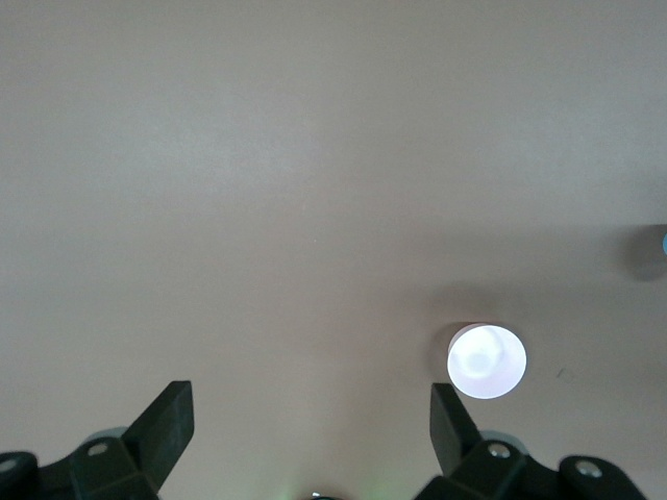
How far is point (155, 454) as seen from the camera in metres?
0.121

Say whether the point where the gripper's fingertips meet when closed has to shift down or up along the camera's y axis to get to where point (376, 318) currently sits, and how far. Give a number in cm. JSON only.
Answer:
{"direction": "down", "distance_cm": 4.0}

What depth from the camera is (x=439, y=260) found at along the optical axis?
63.0 cm

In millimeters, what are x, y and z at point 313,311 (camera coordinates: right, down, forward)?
(-38, 92, 650)

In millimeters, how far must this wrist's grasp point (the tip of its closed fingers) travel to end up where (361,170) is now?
487

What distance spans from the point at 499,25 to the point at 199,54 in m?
0.436

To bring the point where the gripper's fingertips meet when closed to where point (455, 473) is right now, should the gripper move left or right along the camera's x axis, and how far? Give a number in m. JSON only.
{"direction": "right", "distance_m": 0.040}

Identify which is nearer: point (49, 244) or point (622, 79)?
point (622, 79)

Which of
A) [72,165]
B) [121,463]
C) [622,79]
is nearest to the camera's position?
[121,463]

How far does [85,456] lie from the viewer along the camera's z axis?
4.00 inches

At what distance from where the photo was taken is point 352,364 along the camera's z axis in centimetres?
66.3

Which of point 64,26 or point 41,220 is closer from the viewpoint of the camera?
point 64,26

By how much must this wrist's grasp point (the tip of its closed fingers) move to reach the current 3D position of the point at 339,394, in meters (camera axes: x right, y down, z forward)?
(0.014, 0.171, 0.508)

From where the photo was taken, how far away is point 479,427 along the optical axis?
67.6cm

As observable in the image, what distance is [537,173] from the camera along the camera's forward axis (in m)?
0.603

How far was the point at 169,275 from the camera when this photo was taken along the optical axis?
648 mm

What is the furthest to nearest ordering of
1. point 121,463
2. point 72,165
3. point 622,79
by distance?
point 72,165 → point 622,79 → point 121,463

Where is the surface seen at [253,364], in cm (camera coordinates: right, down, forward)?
(-13.7, 18.2, 66.8)

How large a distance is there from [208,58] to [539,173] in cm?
52.0

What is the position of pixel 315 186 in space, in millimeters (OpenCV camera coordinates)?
(-33, -103, 617)

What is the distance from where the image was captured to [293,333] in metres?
0.658

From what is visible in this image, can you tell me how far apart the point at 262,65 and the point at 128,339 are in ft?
1.600

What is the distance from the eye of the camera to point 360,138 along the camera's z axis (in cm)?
60.3

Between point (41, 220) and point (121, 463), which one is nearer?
point (121, 463)

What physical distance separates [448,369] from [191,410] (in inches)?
21.20

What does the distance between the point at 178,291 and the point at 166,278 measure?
2.8 cm

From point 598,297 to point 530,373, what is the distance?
161mm
